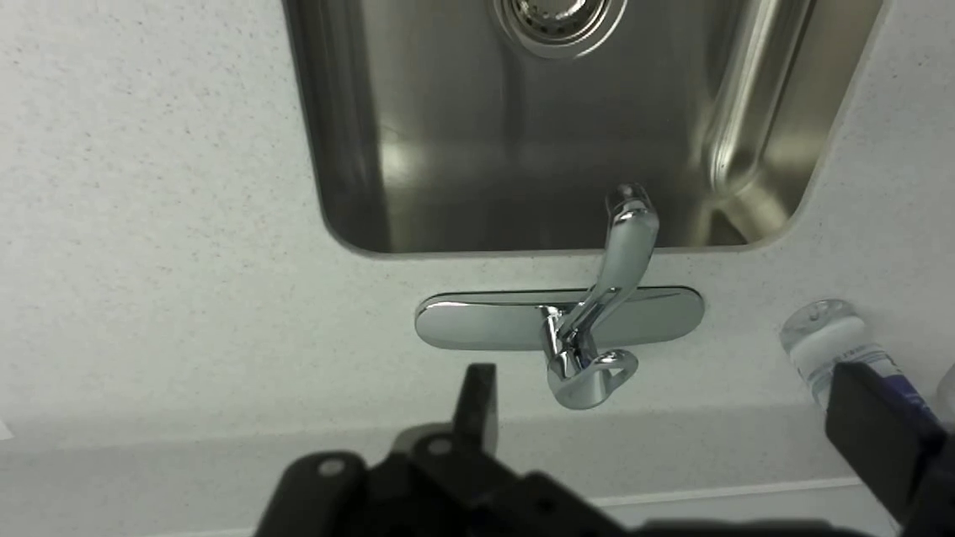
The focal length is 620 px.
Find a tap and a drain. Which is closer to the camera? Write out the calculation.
Tap: at (589, 373), depth: about 45.1 cm
Drain: at (559, 28), depth: about 54.8 cm
Compare the depths: 45.1 < 54.8
Closer: tap
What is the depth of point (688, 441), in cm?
62.7
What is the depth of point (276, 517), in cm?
9.6
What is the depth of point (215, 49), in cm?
36.6
